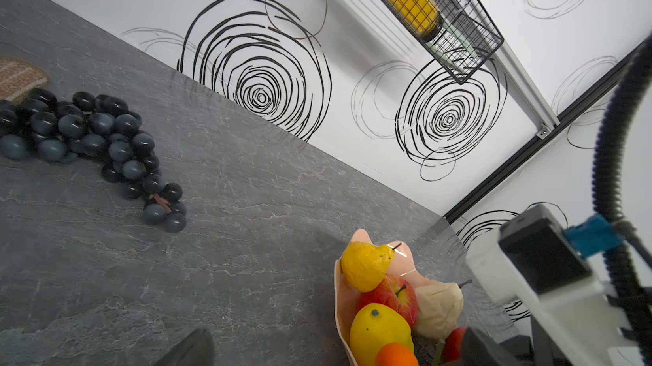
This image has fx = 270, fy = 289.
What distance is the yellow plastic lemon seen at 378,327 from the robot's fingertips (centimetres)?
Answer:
17.1 centimetres.
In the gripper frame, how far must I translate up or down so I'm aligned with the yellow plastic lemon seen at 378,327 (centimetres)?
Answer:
13.0 centimetres down.
